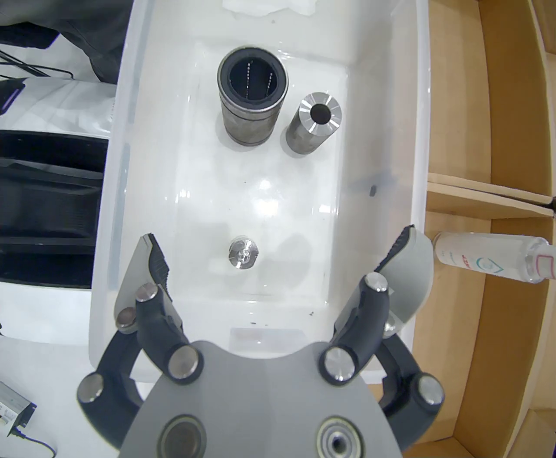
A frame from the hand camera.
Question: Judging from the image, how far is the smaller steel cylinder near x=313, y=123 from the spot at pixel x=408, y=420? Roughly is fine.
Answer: The distance is about 18 cm.

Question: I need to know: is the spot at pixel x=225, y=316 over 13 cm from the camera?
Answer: yes

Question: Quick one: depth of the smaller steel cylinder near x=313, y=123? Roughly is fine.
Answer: It's about 17 cm away.

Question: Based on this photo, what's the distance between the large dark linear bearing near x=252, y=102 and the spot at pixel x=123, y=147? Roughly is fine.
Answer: roughly 9 cm

